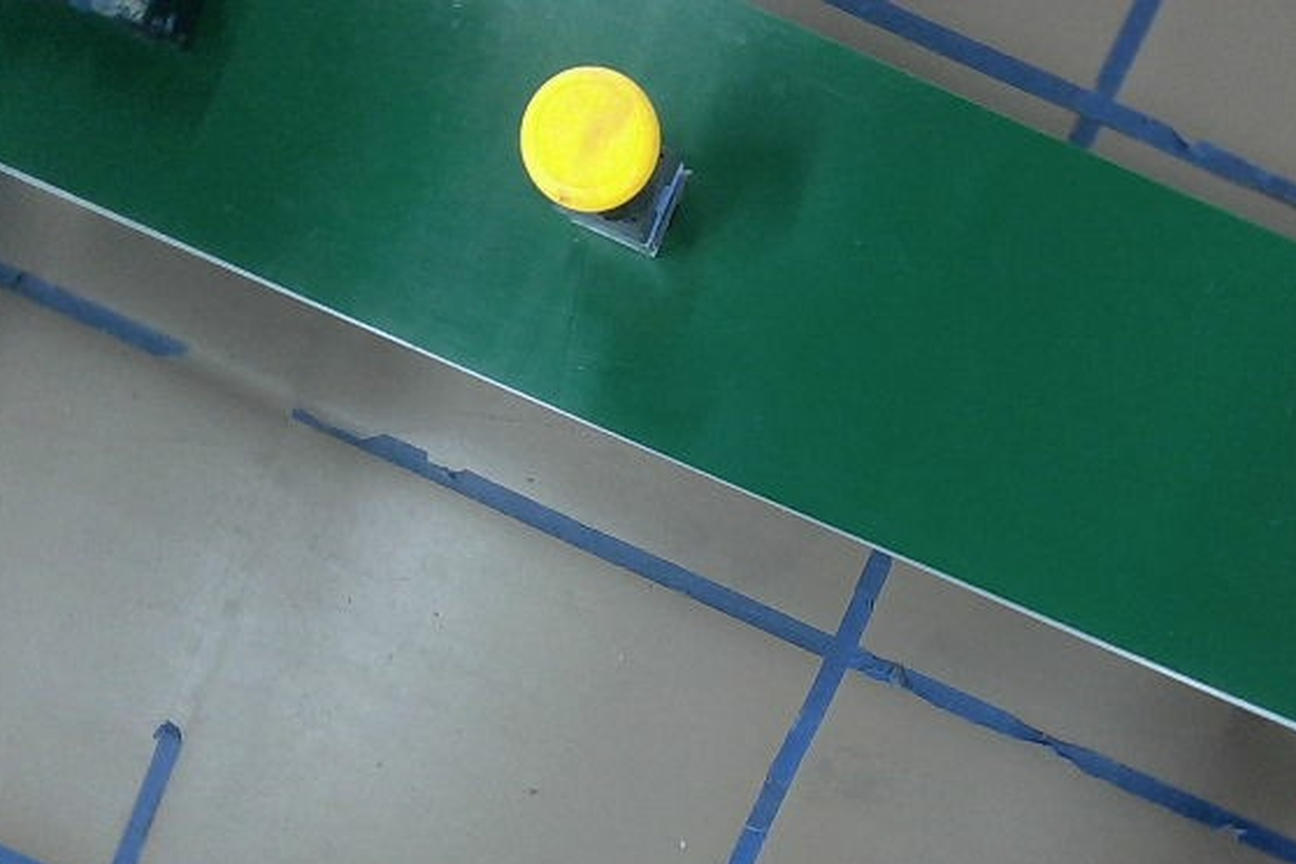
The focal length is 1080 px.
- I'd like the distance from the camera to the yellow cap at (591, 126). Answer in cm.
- Looks like 31.9 cm.
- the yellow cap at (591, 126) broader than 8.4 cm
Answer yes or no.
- No
